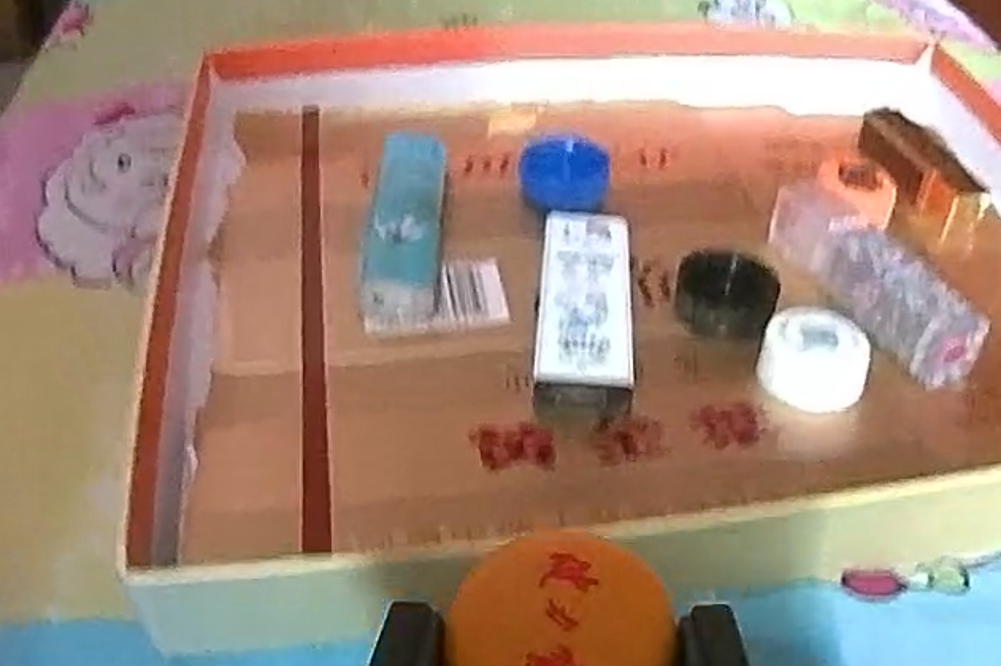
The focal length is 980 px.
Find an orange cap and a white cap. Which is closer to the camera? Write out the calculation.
Orange cap: pixel (563, 627), depth ≈ 11.8 cm
White cap: pixel (809, 370), depth ≈ 25.3 cm
Compare the depths: 11.8 < 25.3
Answer: orange cap
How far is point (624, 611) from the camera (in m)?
0.120
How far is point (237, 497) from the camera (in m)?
0.214
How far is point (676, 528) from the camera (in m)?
0.192
